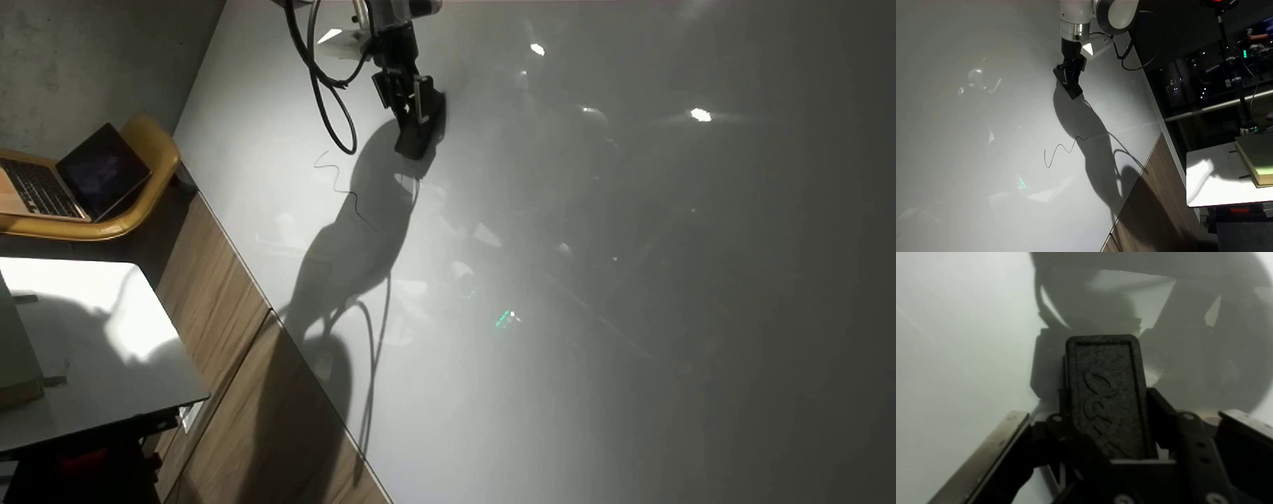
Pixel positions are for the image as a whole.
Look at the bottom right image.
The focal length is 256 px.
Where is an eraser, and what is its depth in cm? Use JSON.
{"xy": [1106, 367], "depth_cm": 15.2}
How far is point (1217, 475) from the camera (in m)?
0.08
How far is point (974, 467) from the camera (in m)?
0.09
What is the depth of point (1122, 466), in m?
0.10
